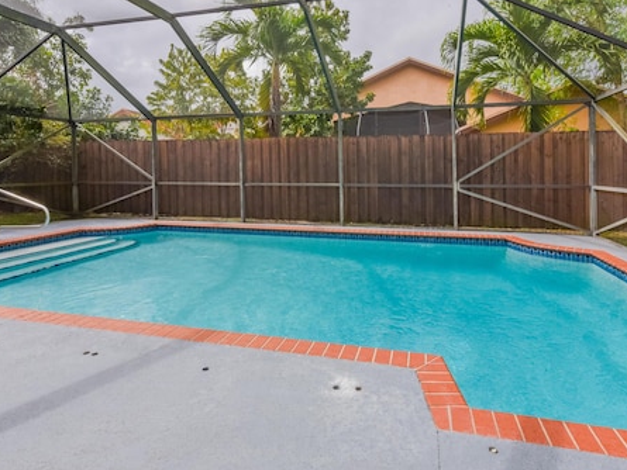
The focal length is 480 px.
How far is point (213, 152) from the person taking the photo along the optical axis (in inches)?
423

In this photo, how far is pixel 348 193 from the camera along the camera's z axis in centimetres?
987

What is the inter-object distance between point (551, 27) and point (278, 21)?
5091 millimetres

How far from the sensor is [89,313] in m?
4.84

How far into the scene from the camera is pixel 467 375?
3548 mm

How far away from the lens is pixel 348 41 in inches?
435

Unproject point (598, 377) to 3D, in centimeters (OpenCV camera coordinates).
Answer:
(200, 101, 353)

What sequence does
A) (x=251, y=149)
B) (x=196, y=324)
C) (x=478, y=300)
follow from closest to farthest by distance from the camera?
(x=196, y=324) < (x=478, y=300) < (x=251, y=149)

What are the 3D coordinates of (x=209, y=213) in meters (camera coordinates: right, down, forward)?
(-2.43, -0.51, 10.97)

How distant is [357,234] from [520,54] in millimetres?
4552

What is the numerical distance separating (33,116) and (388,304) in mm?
8768

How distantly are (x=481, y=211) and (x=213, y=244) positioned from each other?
16.6 ft

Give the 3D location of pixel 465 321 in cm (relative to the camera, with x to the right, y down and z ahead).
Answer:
(146, 83, 475)

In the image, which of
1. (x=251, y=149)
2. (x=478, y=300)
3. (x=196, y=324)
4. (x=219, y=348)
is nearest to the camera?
(x=219, y=348)

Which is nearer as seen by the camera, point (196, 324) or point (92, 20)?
point (196, 324)

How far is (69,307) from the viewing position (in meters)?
5.05

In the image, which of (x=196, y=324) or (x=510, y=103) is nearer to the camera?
(x=196, y=324)

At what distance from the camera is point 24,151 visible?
991 cm

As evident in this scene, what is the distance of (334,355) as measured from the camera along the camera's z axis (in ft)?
9.96

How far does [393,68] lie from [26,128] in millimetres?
13388

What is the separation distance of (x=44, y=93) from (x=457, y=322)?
362 inches

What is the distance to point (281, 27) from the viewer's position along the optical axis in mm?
9820

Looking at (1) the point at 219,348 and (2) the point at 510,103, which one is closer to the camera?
(1) the point at 219,348
